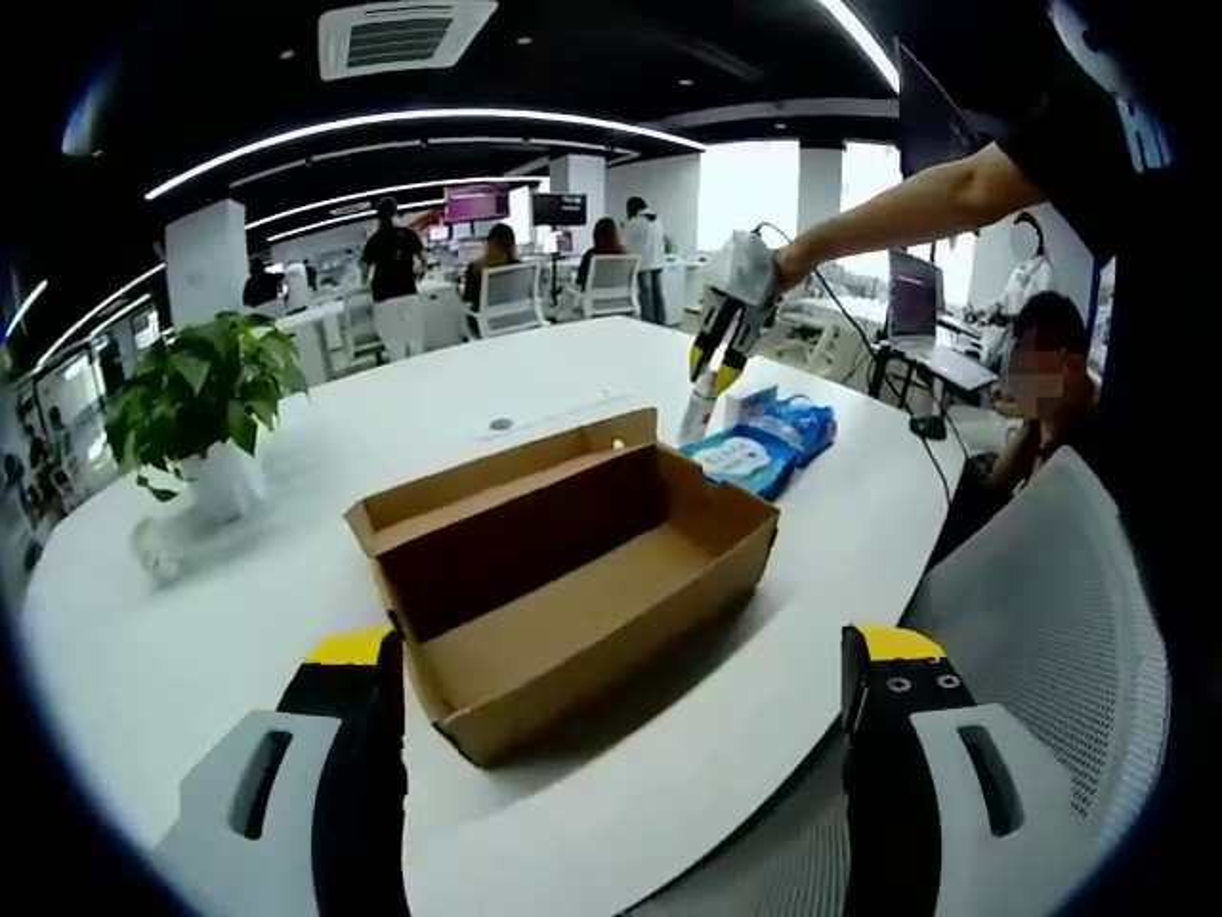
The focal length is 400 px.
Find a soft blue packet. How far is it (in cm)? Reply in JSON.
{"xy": [745, 457], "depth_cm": 48.5}
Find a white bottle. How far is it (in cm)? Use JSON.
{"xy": [697, 415], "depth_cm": 51.0}
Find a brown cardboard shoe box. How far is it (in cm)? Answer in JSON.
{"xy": [545, 564], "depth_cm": 36.4}
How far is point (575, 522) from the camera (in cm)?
37.2
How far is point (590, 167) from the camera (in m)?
5.428
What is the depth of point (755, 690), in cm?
26.1
